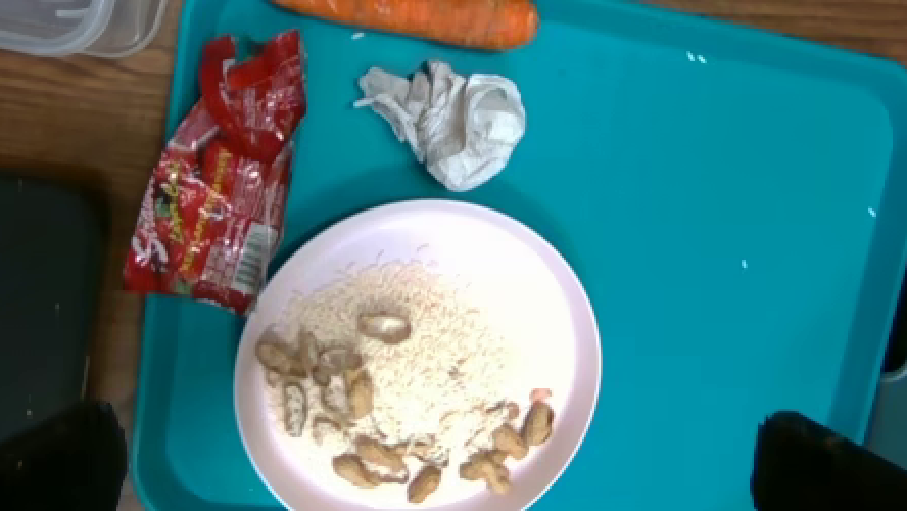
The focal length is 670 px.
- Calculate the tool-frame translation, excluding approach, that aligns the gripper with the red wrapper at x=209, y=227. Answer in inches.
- You'd move 4.1 in left and 2.8 in down.
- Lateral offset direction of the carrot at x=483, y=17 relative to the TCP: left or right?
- Should be right.
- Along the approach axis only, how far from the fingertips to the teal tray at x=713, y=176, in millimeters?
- The teal tray at x=713, y=176: 268 mm.
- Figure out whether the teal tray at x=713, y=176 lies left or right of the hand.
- Right, no doubt.
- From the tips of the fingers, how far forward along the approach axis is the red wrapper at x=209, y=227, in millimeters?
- 194 mm forward.
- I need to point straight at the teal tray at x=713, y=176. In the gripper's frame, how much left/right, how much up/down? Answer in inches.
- Move 6.0 in right and 3.1 in down.
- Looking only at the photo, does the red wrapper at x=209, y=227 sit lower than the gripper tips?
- No.
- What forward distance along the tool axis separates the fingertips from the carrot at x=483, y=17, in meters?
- Roughly 0.241 m.
